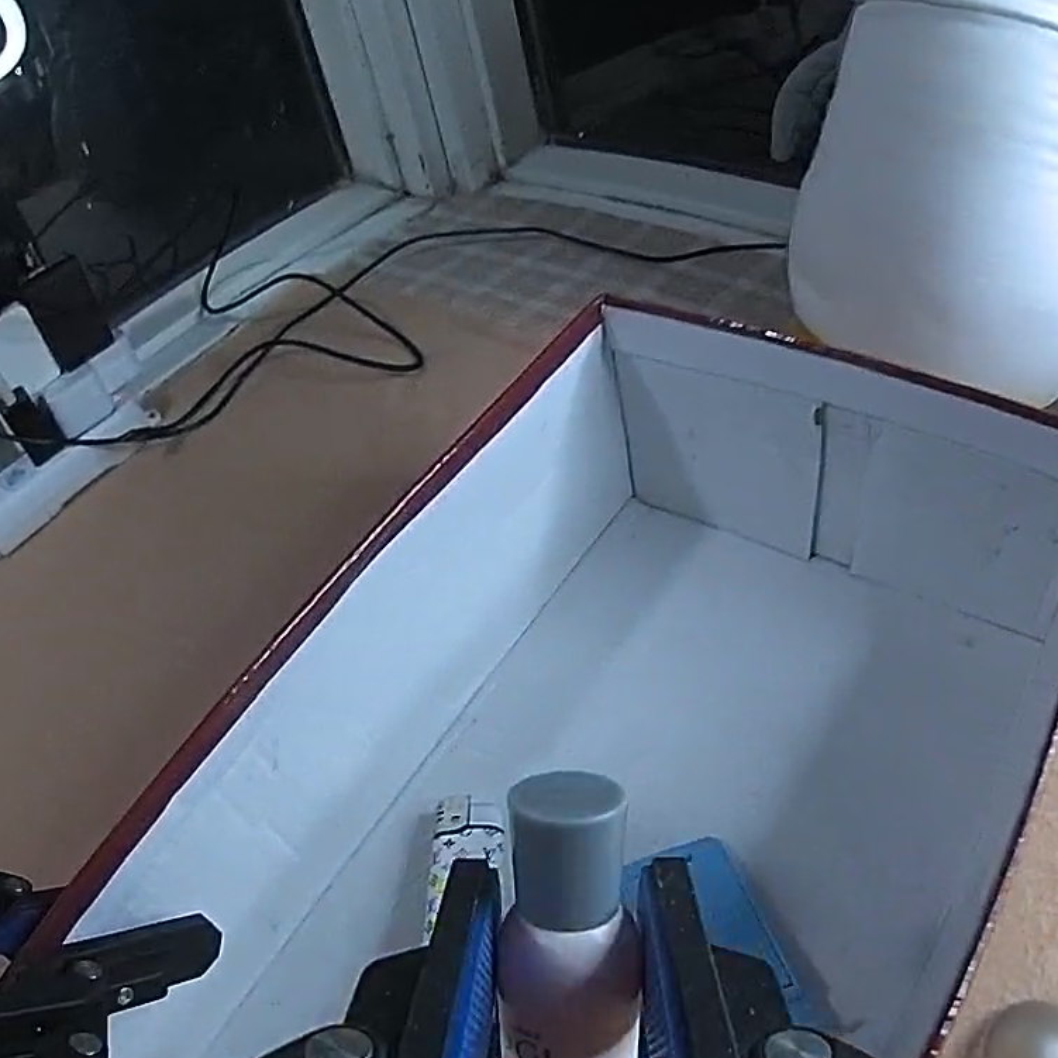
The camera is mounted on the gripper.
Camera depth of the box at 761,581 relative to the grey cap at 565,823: farther.
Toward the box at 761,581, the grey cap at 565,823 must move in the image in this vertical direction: up.
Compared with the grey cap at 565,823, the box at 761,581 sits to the right in the photo.
